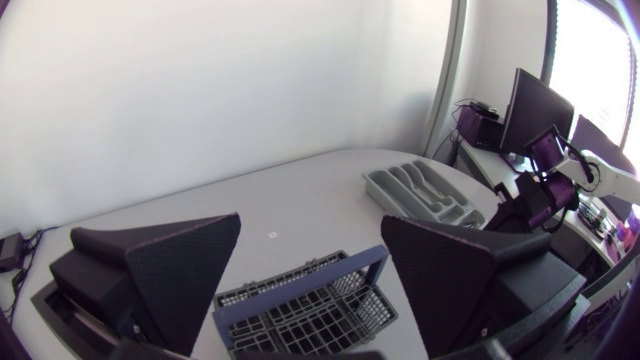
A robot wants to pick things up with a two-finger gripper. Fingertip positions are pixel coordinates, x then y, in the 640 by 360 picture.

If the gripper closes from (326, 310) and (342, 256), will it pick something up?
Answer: Yes

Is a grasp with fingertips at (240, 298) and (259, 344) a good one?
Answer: No

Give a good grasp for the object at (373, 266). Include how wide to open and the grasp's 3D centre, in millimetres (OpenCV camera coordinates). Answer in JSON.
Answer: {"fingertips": [[328, 310], [335, 257]], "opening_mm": 72, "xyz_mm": [24, 134, 228]}

